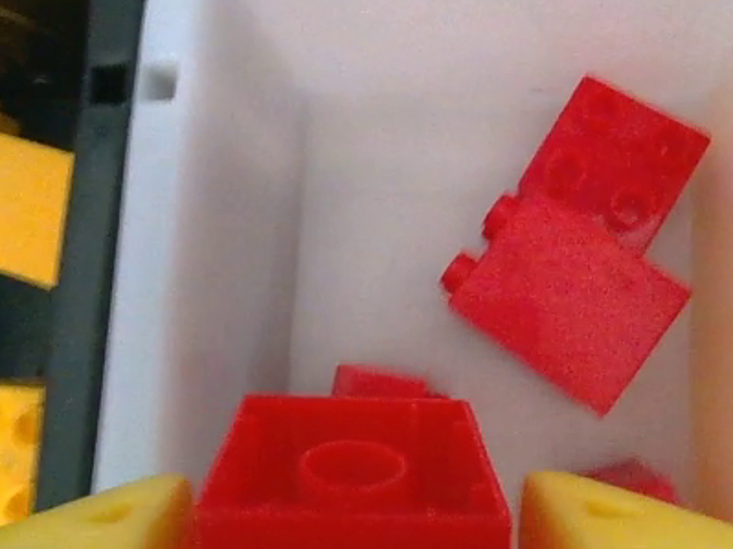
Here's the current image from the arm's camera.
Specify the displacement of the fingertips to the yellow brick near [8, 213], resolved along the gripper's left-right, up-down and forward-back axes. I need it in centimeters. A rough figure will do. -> 8 cm left, 0 cm up and 9 cm forward in the hand's frame.
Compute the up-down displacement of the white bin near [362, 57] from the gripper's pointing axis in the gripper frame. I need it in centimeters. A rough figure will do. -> Estimate: 4 cm up.
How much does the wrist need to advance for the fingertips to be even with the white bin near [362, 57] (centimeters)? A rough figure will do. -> About 9 cm along the axis.
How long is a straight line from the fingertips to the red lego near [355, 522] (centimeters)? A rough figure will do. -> Approximately 2 cm.
